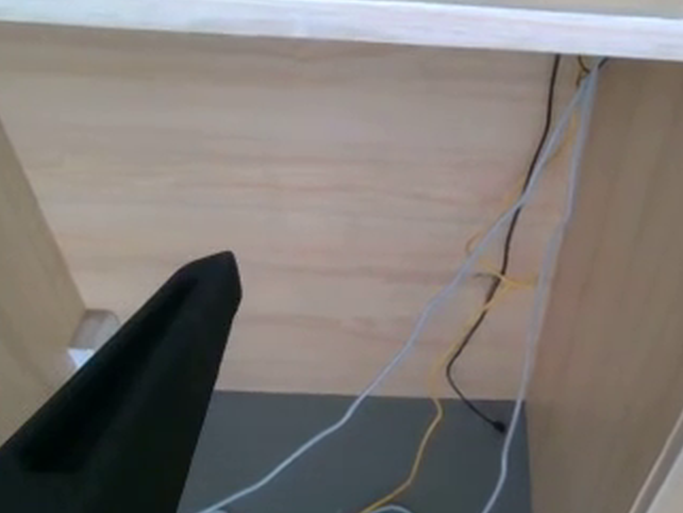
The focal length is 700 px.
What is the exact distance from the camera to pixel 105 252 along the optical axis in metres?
1.15

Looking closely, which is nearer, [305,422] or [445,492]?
[445,492]

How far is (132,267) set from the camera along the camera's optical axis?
1161 millimetres

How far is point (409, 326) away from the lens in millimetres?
1159

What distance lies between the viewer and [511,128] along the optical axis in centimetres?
88.7

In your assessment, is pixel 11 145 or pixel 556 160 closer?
pixel 556 160

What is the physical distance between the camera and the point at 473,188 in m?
0.95

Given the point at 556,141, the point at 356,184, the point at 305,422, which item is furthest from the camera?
the point at 305,422

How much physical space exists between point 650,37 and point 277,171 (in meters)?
0.75

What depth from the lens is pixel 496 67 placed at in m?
0.84

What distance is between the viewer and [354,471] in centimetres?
119.7

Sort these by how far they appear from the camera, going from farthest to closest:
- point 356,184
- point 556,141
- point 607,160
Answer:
point 356,184 → point 556,141 → point 607,160

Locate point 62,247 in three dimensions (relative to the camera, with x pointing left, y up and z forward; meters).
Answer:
(0.406, 0.009, 1.151)

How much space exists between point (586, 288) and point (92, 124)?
2.169ft

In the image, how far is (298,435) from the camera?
125.5 cm

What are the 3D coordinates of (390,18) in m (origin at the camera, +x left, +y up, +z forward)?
(-0.021, 0.093, 0.287)

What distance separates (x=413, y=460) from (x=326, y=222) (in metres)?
0.45

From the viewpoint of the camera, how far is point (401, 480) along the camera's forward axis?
1177 mm

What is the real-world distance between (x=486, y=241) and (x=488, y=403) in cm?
38.1

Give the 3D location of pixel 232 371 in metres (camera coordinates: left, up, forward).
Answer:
(0.185, -0.208, 1.311)

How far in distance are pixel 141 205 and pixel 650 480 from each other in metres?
0.79

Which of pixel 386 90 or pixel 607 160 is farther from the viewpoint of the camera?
pixel 386 90

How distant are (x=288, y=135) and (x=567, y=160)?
360 millimetres
